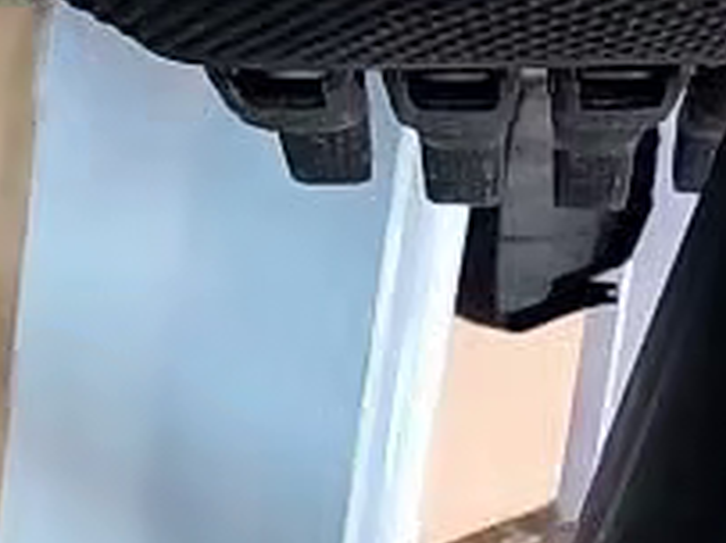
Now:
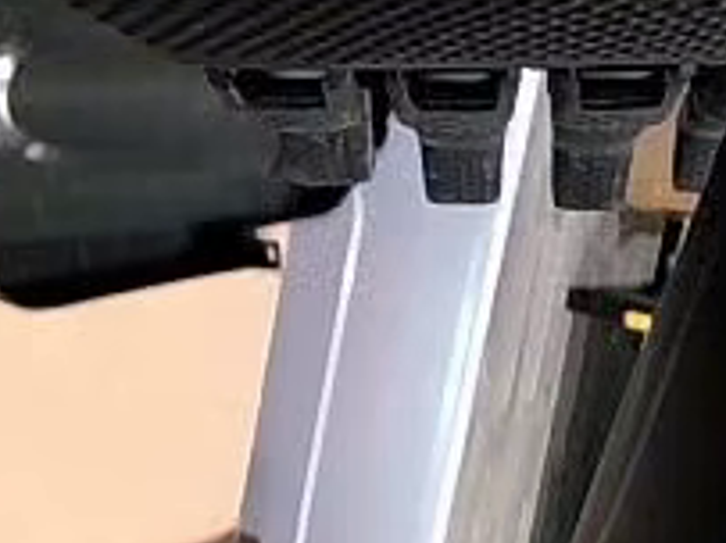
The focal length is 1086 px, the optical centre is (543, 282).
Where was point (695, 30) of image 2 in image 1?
on the gripper
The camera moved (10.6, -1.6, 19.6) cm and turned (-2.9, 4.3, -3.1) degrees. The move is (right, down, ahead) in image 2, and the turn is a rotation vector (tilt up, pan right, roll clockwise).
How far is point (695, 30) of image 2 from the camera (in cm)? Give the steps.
Same point in image 1: it moves with the camera, so can't triangulate
Depth by eye: about 8.9 cm
